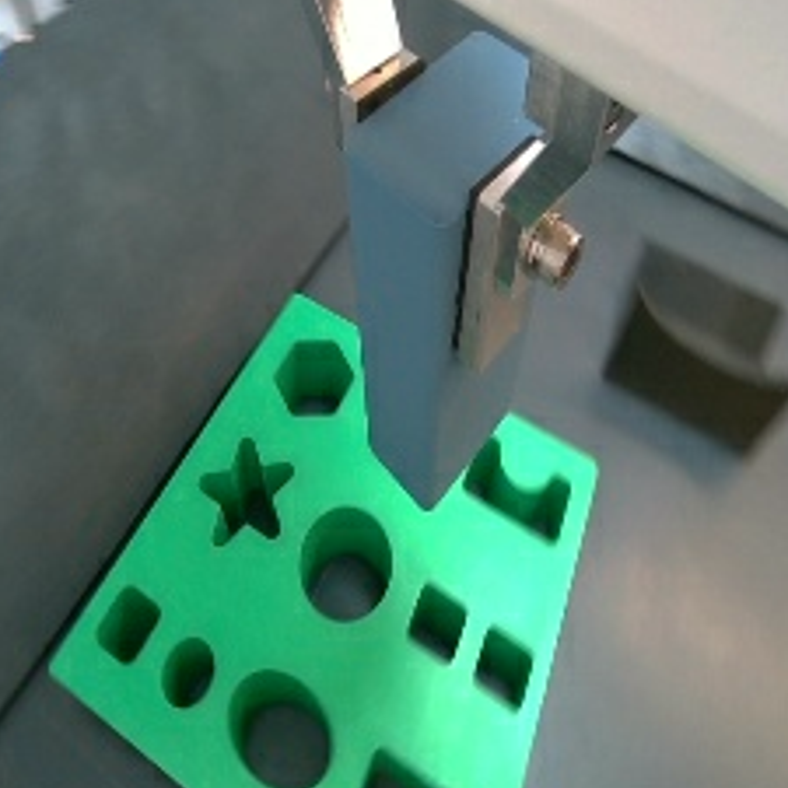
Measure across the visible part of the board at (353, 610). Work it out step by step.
True size ~ 22.9 cm
Opposite edges: (157, 501), (539, 715)
Size in the image = sqrt((539 - 157)**2 + (715 - 501)**2) = 438 px
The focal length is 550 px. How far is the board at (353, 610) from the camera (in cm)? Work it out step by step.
Depth = focal length * true size / size in the image = 550 * 22.9 / 438 = 28.8 cm
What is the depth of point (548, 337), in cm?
46.4
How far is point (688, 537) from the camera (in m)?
0.385
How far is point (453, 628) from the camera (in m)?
0.321
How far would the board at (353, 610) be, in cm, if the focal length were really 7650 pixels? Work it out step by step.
Depth = focal length * true size / size in the image = 7650 * 22.9 / 438 = 400.0 cm
